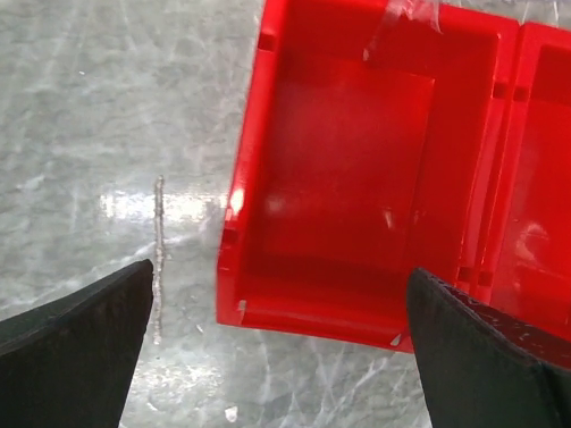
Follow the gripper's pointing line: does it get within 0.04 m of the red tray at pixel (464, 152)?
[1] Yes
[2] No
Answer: 2
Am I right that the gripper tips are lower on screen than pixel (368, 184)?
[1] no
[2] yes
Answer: 2
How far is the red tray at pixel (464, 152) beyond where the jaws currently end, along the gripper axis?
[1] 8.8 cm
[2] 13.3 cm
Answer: 1
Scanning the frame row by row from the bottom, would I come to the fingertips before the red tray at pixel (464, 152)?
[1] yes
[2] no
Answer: 1
